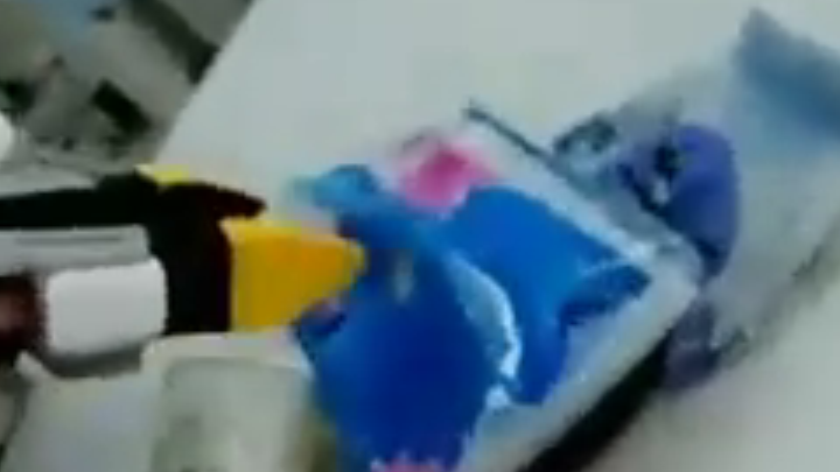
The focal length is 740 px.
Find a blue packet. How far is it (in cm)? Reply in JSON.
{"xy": [509, 298], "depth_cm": 18.9}
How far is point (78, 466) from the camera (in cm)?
41.0
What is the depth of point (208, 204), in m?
0.209
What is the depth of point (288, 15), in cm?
74.3
